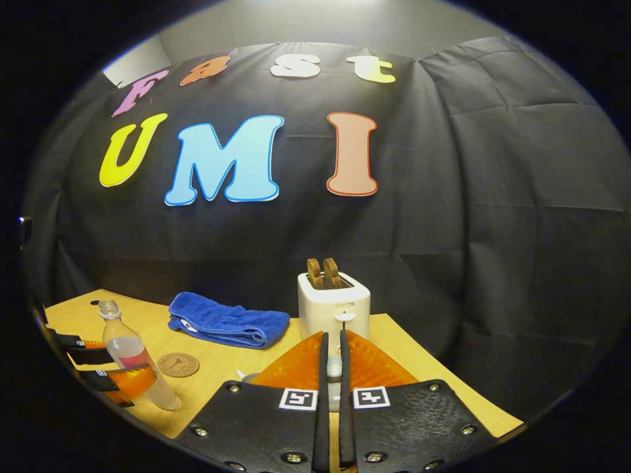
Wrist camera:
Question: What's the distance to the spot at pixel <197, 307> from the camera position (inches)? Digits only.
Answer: 19.5

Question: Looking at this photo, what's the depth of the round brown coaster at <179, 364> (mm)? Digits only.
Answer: 260

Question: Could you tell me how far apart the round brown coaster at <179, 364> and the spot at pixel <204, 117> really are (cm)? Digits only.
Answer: 76.5

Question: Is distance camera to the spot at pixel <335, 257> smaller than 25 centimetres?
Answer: No.

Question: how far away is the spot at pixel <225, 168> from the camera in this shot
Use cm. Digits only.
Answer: 52.3

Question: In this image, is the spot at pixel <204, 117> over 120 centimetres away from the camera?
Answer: No.

